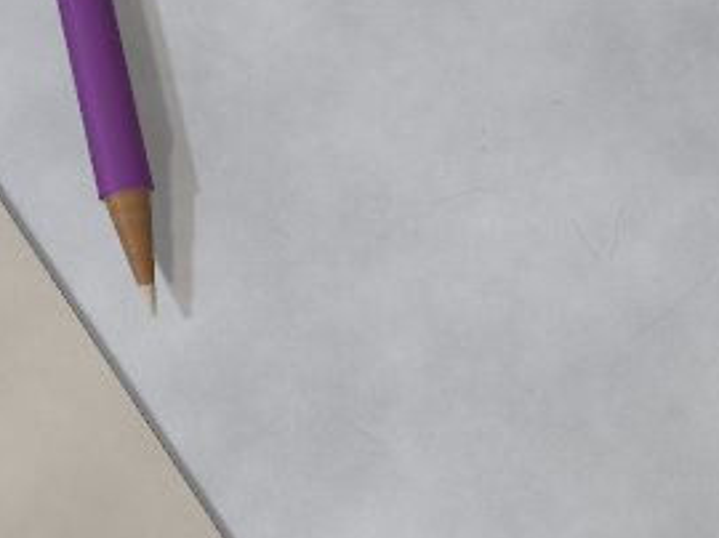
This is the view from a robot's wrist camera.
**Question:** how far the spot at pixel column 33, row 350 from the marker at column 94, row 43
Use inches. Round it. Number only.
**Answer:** 3

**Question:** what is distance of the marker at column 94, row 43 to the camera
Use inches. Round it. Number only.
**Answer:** 12

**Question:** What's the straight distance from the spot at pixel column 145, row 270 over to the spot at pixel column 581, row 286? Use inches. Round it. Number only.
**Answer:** 5

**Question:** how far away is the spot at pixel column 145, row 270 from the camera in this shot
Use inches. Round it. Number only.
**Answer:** 12

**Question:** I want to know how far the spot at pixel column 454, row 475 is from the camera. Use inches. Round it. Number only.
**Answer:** 12

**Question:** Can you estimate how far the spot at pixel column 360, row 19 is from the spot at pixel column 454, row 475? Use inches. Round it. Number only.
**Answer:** 5

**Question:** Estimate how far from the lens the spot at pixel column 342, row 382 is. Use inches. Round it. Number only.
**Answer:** 12

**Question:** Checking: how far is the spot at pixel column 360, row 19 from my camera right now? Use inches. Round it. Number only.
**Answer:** 13

